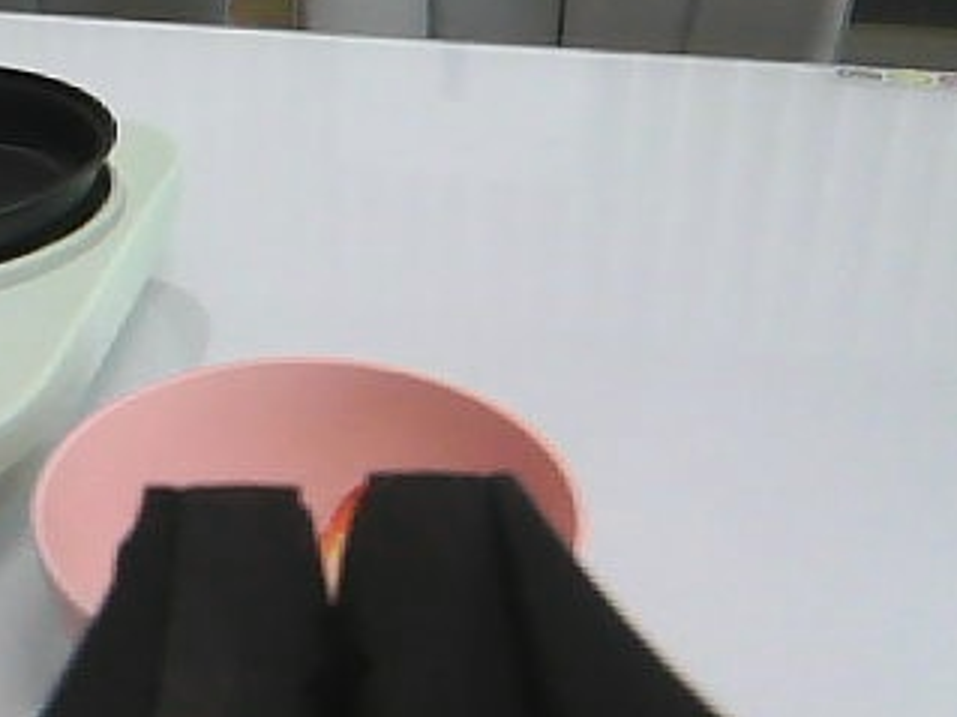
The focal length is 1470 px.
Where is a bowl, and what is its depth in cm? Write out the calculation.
Pixel: (316, 424)
Opposite edges: (33, 508), (538, 434)
Span in the image = √((538 − 33)² + (508 − 434)²) = 510 px
Physical span ≈ 13.4 cm
Distance from the camera = focal length × physical span / span in the image = 1470 × 13.4 / 510 = 38.6 cm
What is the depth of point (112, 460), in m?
0.380
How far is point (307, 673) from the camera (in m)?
0.089
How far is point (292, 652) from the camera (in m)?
0.091
